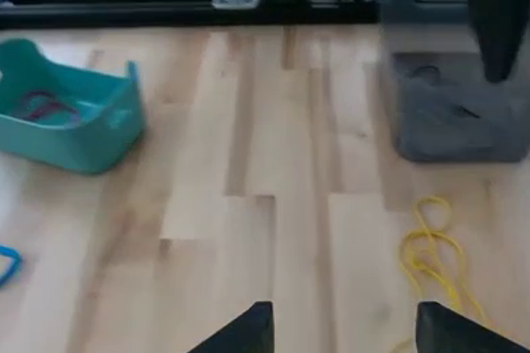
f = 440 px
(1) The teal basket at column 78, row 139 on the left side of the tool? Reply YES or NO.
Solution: YES.
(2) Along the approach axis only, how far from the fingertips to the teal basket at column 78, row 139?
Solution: About 251 mm.
